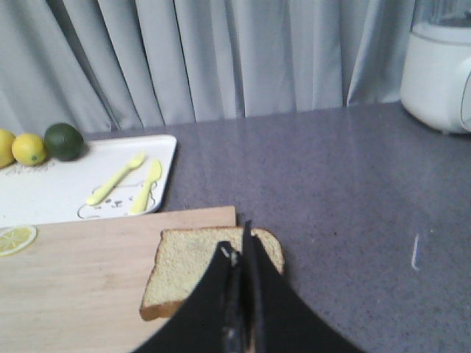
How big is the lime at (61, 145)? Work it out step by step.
Physical span ~ 6.6 cm
Edge pixels: (56, 157), (71, 126)
Span in pixels = sqrt((71 - 56)**2 + (157 - 126)**2) = 34 px
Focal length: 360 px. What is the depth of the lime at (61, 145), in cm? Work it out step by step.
Distance from the camera = focal length * physical span / span in pixels = 360 * 6.6 / 34 = 69.9 cm
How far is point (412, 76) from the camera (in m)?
0.657
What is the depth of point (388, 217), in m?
0.474
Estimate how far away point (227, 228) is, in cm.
43.4
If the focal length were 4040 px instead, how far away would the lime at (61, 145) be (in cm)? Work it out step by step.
Distance from the camera = focal length * physical span / span in pixels = 4040 * 6.6 / 34 = 784.2 cm
